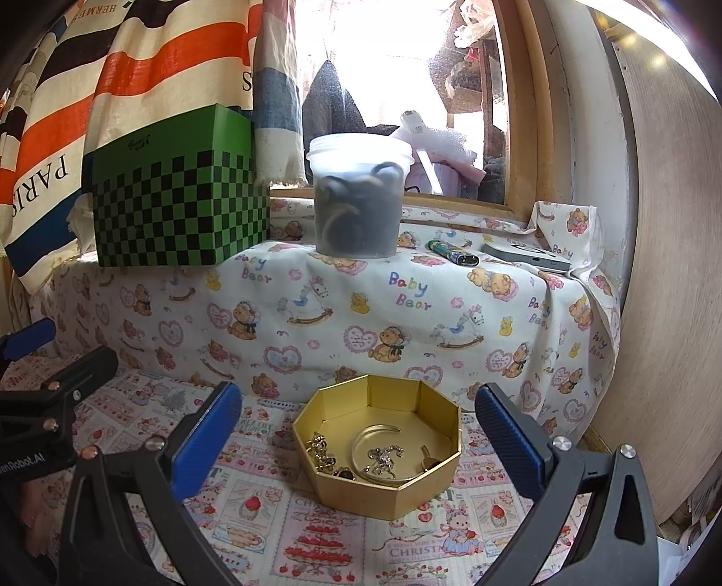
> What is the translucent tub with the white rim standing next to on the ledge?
It is standing next to a green box.
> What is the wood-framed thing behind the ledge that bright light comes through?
Window
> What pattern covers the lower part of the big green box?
Black and green checks
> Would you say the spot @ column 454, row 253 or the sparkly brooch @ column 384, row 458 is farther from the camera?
the spot @ column 454, row 253
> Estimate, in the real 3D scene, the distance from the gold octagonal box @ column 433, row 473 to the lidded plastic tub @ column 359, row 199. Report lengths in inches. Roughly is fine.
8 in
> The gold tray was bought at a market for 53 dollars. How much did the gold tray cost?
The gold tray cost 53 dollars.
